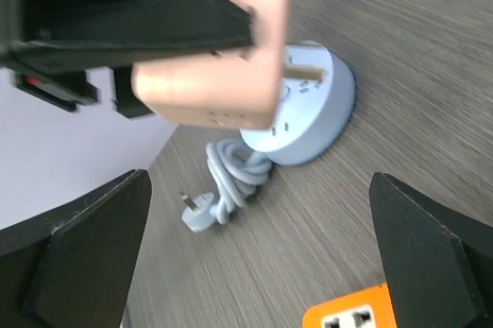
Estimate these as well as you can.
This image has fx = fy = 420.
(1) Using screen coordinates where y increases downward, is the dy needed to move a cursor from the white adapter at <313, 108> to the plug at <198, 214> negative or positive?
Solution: positive
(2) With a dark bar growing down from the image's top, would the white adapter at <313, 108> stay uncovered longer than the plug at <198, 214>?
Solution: no
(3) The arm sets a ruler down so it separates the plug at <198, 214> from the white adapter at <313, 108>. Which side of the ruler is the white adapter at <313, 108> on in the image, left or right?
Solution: right
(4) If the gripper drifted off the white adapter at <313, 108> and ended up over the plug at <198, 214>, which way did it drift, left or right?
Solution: left
